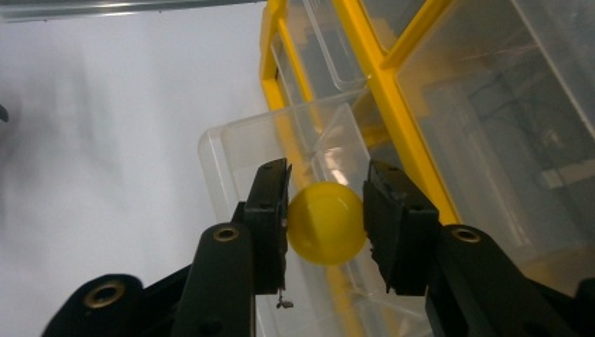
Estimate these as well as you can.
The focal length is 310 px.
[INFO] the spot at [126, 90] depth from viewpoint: 348 millimeters.
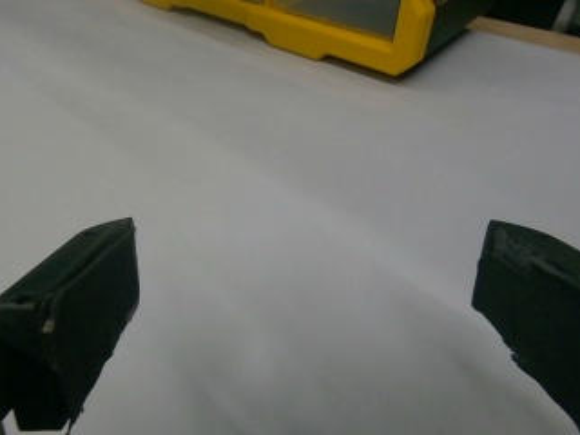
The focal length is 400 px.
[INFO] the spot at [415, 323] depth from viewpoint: 152 millimeters.
